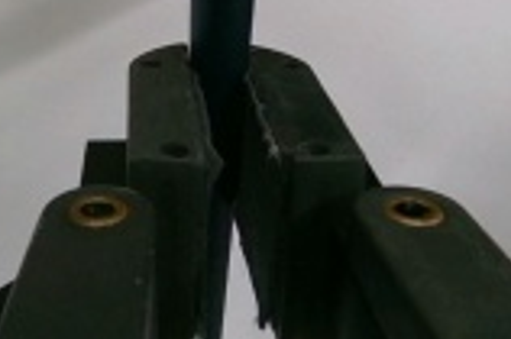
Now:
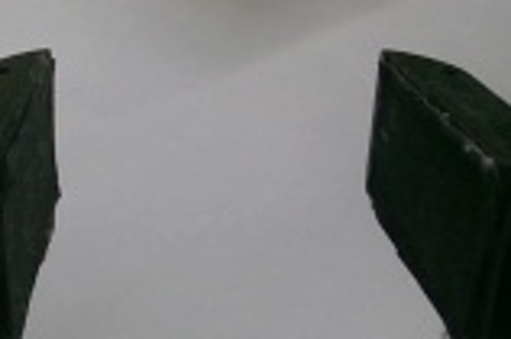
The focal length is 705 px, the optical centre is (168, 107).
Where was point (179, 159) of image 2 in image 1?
out of view
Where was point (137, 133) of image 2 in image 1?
out of view
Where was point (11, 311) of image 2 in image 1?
on the gripper
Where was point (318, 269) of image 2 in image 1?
hidden
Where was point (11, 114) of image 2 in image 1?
on the gripper
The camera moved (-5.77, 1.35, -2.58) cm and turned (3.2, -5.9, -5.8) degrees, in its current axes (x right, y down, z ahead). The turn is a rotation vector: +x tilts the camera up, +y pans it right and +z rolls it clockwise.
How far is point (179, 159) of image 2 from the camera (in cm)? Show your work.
Match in image 1: out of view, so can't triangulate
Depth by eye: about 22.5 cm
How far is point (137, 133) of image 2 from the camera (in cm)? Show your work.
Match in image 1: out of view, so can't triangulate
Depth by eye: about 22.6 cm
